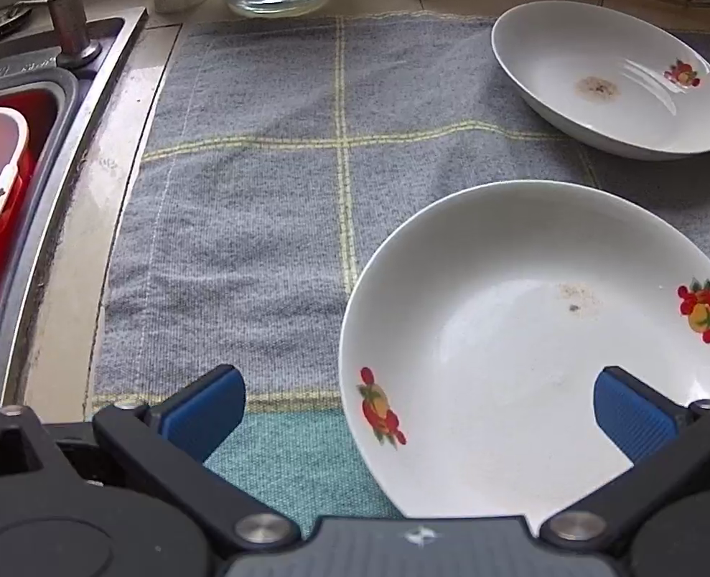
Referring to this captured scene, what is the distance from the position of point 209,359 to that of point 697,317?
225 mm

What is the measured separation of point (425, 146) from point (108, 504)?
0.886 ft

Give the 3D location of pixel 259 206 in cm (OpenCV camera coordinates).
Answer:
(-5.1, -4.3, 28.0)

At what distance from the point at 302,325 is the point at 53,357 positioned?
12.7 centimetres

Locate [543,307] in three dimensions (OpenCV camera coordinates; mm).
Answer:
(85, 10, 235)

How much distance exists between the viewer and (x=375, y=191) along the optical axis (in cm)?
28.4

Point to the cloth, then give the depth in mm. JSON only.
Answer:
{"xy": [282, 164], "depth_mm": 296}

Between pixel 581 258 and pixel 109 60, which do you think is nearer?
pixel 581 258

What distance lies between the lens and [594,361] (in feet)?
0.724

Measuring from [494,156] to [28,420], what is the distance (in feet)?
0.870

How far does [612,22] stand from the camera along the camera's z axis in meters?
0.354

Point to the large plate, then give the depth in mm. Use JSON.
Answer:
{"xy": [552, 344], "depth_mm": 226}

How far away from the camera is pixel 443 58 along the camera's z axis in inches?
13.85

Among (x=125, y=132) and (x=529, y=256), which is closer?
(x=529, y=256)

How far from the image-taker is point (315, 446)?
20.8 cm

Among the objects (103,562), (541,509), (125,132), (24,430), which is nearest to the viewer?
(103,562)

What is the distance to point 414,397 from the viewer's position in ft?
0.691

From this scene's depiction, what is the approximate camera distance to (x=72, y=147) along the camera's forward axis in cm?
30.2

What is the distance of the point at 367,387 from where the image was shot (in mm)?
195
